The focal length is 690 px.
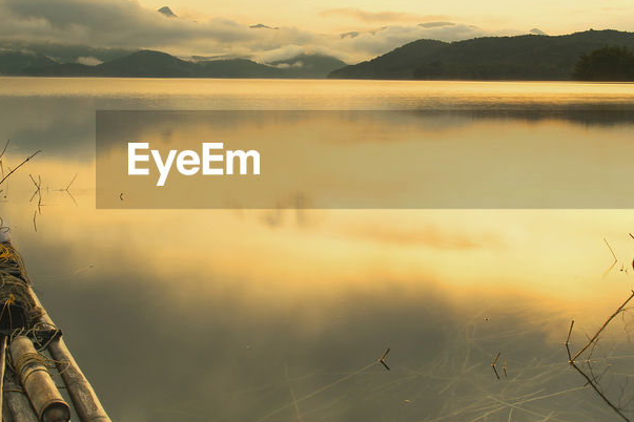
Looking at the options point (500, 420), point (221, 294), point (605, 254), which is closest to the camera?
point (500, 420)

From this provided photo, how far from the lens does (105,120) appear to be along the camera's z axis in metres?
38.1

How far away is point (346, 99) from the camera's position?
7464 cm

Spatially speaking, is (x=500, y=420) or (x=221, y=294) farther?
(x=221, y=294)

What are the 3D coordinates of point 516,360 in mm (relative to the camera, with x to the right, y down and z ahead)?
(2010, 1497, 7129)

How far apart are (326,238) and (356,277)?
93.8 inches

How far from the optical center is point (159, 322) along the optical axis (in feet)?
26.5

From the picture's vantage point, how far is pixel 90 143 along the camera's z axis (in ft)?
87.4

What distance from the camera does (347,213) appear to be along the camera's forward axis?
47.6 ft

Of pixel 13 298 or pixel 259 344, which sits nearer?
pixel 13 298

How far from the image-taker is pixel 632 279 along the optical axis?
9.95 meters

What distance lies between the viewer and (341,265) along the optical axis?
34.2ft

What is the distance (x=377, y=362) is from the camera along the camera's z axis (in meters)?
6.99

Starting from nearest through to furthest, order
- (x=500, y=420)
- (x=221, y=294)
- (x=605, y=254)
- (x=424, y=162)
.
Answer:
(x=500, y=420), (x=221, y=294), (x=605, y=254), (x=424, y=162)

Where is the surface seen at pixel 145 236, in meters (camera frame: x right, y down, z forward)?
(-3.06, 0.44, 12.17)

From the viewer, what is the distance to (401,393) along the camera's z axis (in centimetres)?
638

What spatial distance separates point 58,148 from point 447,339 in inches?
809

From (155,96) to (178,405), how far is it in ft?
239

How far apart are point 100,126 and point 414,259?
89.3ft

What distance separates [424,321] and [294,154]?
17578 millimetres

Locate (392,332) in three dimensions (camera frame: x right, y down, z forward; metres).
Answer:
(0.83, 1.34, 7.79)

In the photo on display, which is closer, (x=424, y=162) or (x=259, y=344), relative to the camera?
(x=259, y=344)

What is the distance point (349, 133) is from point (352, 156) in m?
9.16
